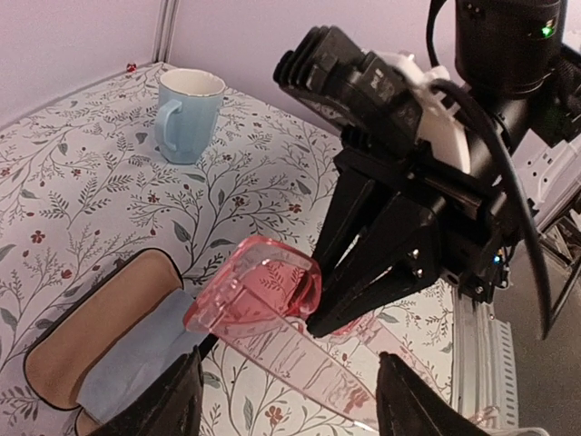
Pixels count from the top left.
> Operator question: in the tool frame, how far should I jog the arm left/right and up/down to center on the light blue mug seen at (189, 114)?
11.4 cm left, then 4.7 cm up
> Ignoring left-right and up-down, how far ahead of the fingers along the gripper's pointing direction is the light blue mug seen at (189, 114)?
About 28.3 cm
